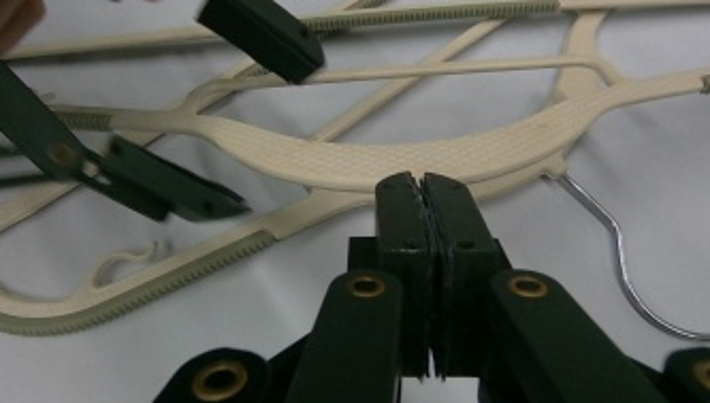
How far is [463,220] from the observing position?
0.270ft

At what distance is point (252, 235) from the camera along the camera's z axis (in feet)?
0.567

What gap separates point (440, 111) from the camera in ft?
0.639

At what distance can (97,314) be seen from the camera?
169 millimetres

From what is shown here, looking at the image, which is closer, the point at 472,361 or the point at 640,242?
the point at 472,361

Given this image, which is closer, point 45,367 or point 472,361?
point 472,361

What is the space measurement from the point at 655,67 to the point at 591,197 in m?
0.074

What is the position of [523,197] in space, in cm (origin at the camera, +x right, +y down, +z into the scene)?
(6.4, -0.2, 17.4)

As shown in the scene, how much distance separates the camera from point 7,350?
171mm

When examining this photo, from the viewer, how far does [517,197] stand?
6.86 inches

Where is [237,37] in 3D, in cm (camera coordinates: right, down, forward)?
(-3.8, -5.4, 15.3)

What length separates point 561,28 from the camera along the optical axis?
20.7 cm

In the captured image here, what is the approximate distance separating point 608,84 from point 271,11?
0.141 metres

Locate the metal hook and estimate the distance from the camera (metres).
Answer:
(623, 265), 0.157 metres

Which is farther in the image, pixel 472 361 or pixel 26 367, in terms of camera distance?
pixel 26 367

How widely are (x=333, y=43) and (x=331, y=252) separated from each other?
0.343 feet

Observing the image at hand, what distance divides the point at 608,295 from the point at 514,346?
115 millimetres

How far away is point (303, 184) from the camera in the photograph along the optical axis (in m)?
0.115
